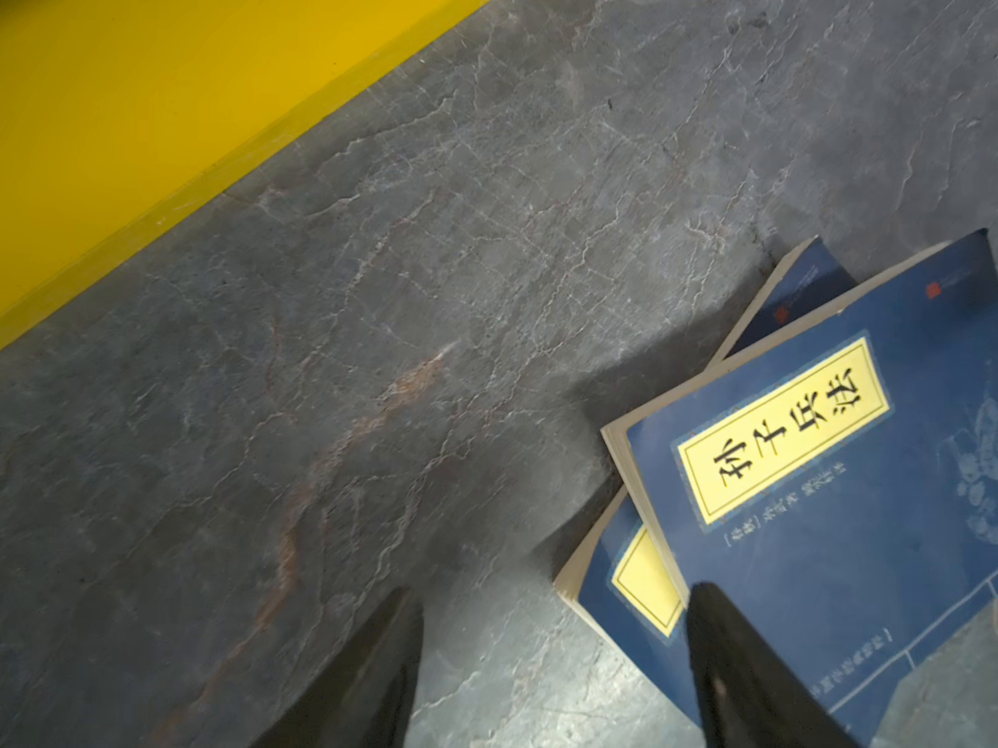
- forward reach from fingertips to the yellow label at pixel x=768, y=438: 2.8 inches
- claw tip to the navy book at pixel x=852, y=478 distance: 5.5 inches
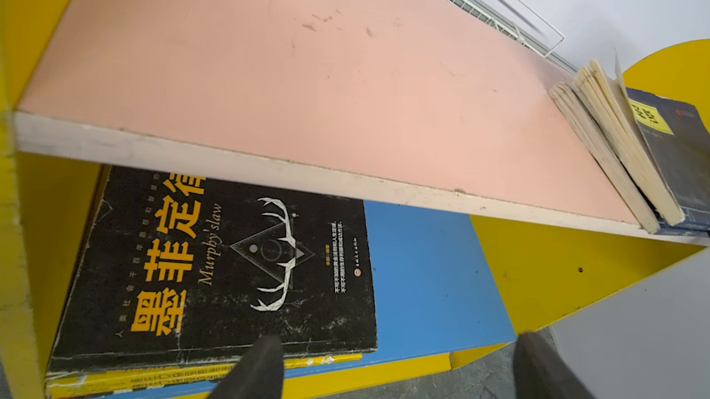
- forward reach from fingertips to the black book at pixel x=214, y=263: 5.5 inches
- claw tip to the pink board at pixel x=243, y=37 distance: 4.3 inches
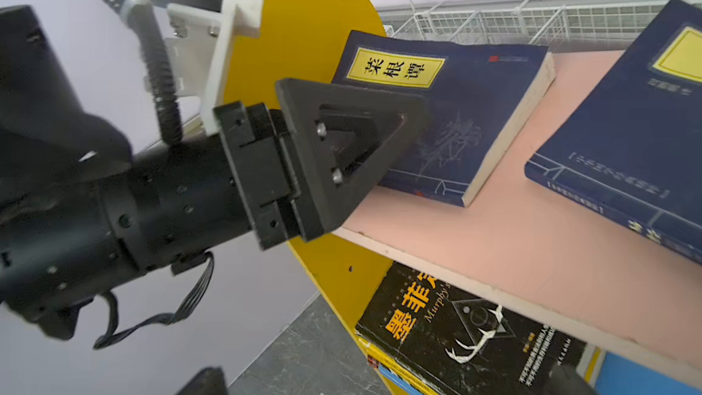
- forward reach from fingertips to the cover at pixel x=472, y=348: 7.7 inches
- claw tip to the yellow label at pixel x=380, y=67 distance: 11.3 inches
